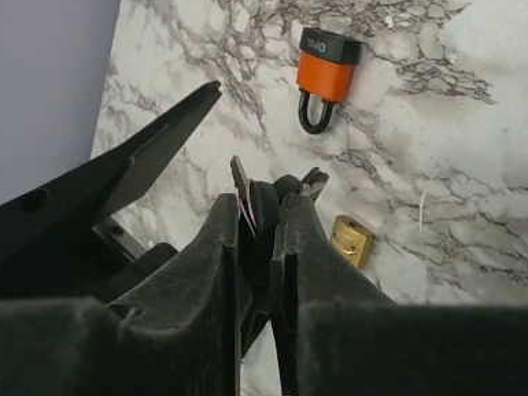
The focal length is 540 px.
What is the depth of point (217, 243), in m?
0.103
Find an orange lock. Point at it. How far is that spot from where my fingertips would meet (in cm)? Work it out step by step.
Where the fingertips would meet: pixel (265, 203), depth ≈ 14.9 cm
Orange lock: pixel (329, 55), depth ≈ 35.5 cm
Forward = object depth - fingertip depth = 35.5 - 14.9 = 20.6 cm
Right of the fingertips ≈ 3.3 cm
Down from the fingertips ≈ -7.2 cm
Total distance = sqrt(forward^2 + right^2 + down^2) = sqrt(20.6^2 + 3.3^2 + (-7.2)^2) = 22.1 cm
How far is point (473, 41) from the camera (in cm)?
29.7
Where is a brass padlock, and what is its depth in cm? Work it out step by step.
Location: (350, 237)
Opposite edges: (333, 226), (370, 253)
Size in the image = sqrt((370 - 333)^2 + (253 - 226)^2) = 46 px
Actual size ≈ 3.0 cm
Distance = focal length * actual size / size in the image = 540 * 3.0 / 46 = 35.2 cm
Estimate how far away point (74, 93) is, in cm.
75.9
